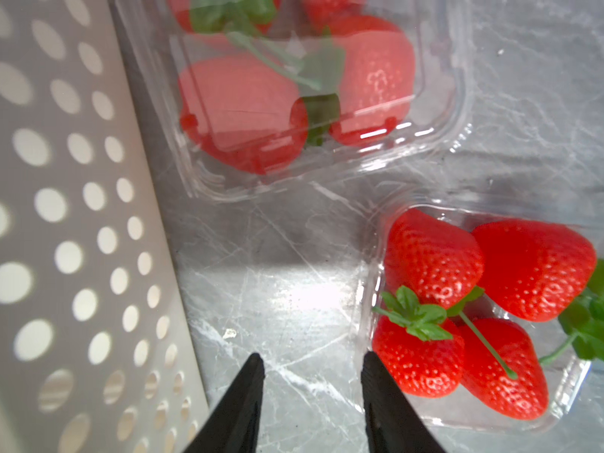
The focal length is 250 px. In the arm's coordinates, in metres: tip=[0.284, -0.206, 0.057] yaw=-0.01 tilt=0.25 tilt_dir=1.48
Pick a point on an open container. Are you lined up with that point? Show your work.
Open container: at (370, 251)
Going straight down, the gripper lands at: (314, 305)
Gap right in the picture ~ 0.029 m
Gap up in the picture ~ 0.029 m
Picture right, in the arm's axes = (cos(yaw), sin(yaw)) = (cos(-0.01), sin(-0.01)) = (1.000, -0.010)
Picture up, in the arm's axes = (-sin(yaw), cos(yaw)) = (0.010, 1.000)
Move = gap right * picture right + gap up * picture up = 0.029 * (1.000, -0.010) + 0.029 * (0.010, 1.000) = (0.029, 0.029) m
Target = tip + move = (0.284, -0.206) + (0.029, 0.029) = (0.313, -0.177) m
Distance to move = sqrt(0.029**2 + 0.029**2) = 0.041 m
Lined up (within 0.02 m)? 0.041 >= 0.02, so no
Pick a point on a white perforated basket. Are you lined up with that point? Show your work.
White perforated basket: at (57, 236)
Going straight down, the gripper lands at: (314, 305)
Gap right in the picture ~ -0.075 m
Gap up in the picture ~ 0.051 m
Picture right, in the arm's axes = (cos(yaw), sin(yaw)) = (cos(-0.01), sin(-0.01)) = (1.000, -0.010)
Picture up, in the arm's axes = (-sin(yaw), cos(yaw)) = (0.010, 1.000)
Move = gap right * picture right + gap up * picture up = -0.075 * (1.000, -0.010) + 0.051 * (0.010, 1.000) = (-0.074, 0.052) m
Target = tip + move = (0.284, -0.206) + (-0.074, 0.052) = (0.210, -0.154) m
Distance to move = sqrt((-0.074)**2 + 0.052**2) = 0.090 m
Lined up (within 0.02 m)? 0.090 >= 0.02, so no
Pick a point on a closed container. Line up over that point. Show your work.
Closed container: at (234, 184)
Going straight down, the gripper lands at: (314, 305)
Gap right in the picture ~ -0.037 m
Gap up in the picture ~ 0.061 m
Picture right, in the arm's axes = (cos(yaw), sin(yaw)) = (cos(-0.01), sin(-0.01)) = (1.000, -0.010)
Picture up, in the arm's axes = (-sin(yaw), cos(yaw)) = (0.010, 1.000)
Move = gap right * picture right + gap up * picture up = -0.037 * (1.000, -0.010) + 0.061 * (0.010, 1.000) = (-0.036, 0.061) m
Target = tip + move = (0.284, -0.206) + (-0.036, 0.061) = (0.248, -0.145) m
Distance to move = sqrt((-0.036)**2 + 0.061**2) = 0.071 m
Lined up before the move (within 0.02 m)? 0.071 >= 0.02, so no
